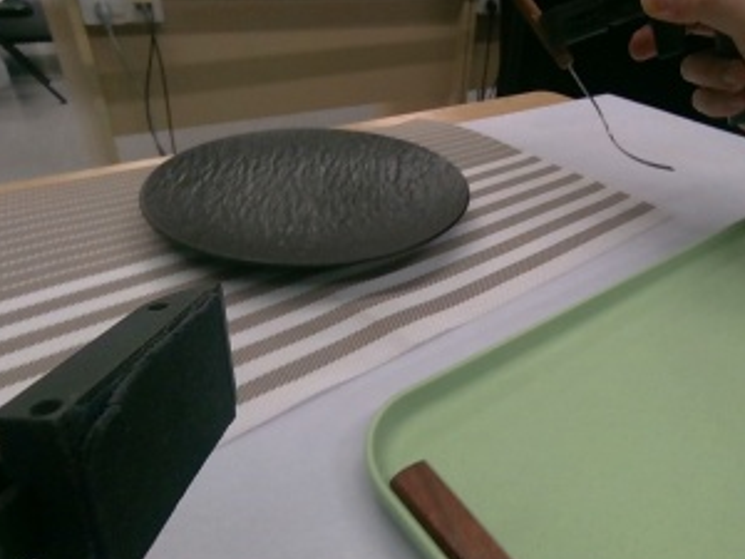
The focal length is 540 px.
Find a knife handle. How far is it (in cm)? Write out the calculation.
Position in the image: (460, 537)
Edge pixels: (443, 553), (478, 522)
Size in the image = √((478 − 443)² + (553 − 522)²) = 47 px
True size ≈ 1.5 cm
Depth = focal length × true size ÷ size in the image = 540 × 1.5 ÷ 47 = 17.2 cm
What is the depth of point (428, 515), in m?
0.176
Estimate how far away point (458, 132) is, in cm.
52.9
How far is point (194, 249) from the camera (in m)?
0.277
